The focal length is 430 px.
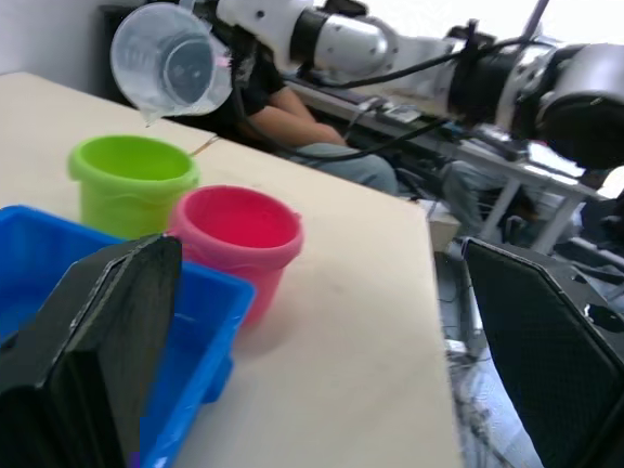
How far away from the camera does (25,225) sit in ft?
0.99

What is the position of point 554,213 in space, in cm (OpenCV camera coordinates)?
(61.4, -5.0, 107.5)

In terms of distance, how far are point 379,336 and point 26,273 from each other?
11.63 inches

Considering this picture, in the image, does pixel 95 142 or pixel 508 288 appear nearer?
pixel 508 288

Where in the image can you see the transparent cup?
(171,63)

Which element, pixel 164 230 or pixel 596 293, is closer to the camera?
pixel 596 293

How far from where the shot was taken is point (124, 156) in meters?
0.41

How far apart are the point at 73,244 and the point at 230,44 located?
0.21 m

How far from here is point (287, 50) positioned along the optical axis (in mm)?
360

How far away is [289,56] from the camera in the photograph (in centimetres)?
36.3

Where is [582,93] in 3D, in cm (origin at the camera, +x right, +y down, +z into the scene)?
(17.5, -9.1, 27.2)

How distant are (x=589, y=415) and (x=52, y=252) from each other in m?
0.34

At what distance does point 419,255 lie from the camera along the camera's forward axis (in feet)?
1.79

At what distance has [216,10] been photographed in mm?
350

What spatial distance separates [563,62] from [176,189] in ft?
1.04

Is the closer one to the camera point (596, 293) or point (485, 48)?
point (596, 293)

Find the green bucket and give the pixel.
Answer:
(129,171)

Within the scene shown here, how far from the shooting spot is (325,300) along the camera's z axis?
42.1 cm

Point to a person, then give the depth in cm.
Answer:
(281, 96), 110.1 cm

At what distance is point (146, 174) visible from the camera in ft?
1.37
